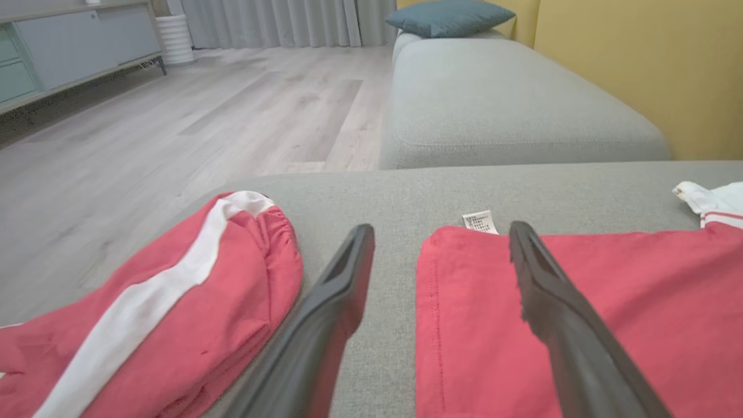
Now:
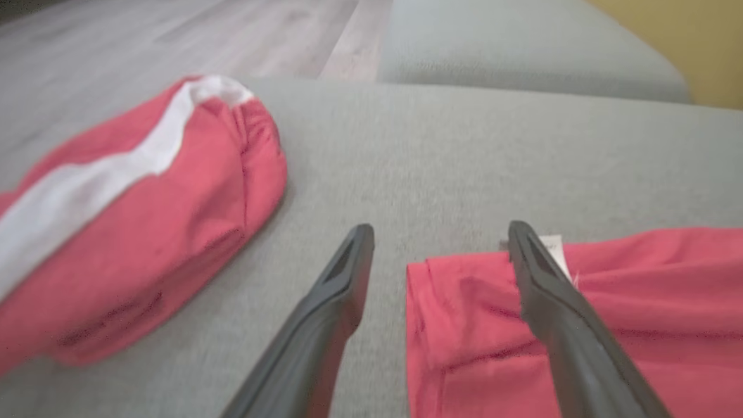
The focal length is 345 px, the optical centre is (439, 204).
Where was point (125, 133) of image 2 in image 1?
[171, 248]
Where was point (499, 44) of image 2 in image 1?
[486, 121]
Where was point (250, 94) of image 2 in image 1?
[271, 203]
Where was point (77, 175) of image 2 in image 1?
[141, 293]
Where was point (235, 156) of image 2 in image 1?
[260, 261]
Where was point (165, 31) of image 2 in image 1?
[189, 124]
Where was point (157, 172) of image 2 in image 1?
[200, 282]
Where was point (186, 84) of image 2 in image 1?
[218, 201]
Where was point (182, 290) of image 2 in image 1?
[221, 382]
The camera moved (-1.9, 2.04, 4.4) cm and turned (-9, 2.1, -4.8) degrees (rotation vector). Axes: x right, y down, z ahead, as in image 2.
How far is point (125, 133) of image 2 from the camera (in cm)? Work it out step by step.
In image 1: (171, 248)
Lens distortion: too large to triangulate
Depth by eye: about 20.7 cm
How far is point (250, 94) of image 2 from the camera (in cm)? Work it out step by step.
In image 1: (271, 203)
Lens distortion: small
With the camera's turn undone = (271, 203) rotated by (9, -2.1, 4.8) degrees = (255, 133)
Parallax in y = 133 - 94 = 39 px
Pixels from centre = 133 - 204 = -71 px
Depth = (focal length * move down - pixels from centre * move ahead) / parallax = (345 * 2.04 - (-71) * 4.4) / 39 = (703.8 - (-312.4)) / 39 = 1016.2 / 39 = 26.1 cm
